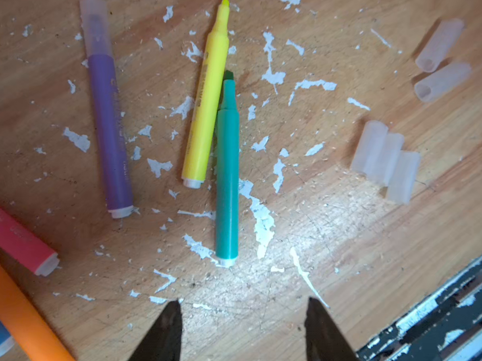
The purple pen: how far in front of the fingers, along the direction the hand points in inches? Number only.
4.2
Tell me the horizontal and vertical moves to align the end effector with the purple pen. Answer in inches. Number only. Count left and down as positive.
[3.2, -1.3]
